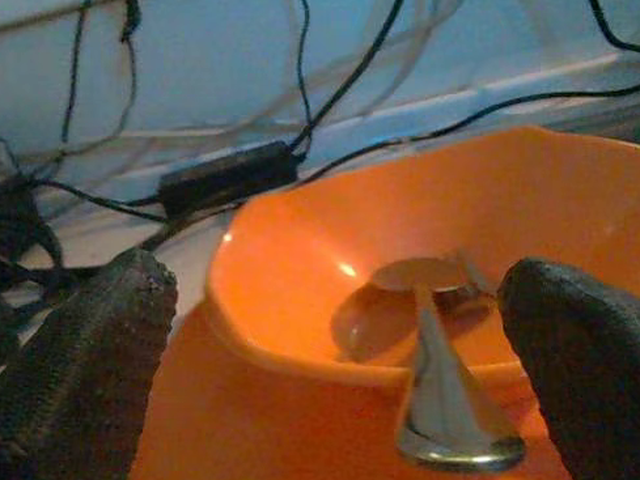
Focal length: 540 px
pixel (278, 289) camera depth: 235 millimeters
dist pixel (563, 349) to pixel (482, 457): 30 millimeters
farthest of pixel (329, 203) and pixel (555, 351): Pixel (329, 203)
farther one between pixel (563, 349) and pixel (534, 30): Pixel (534, 30)
camera depth of pixel (21, 17): 477 millimeters
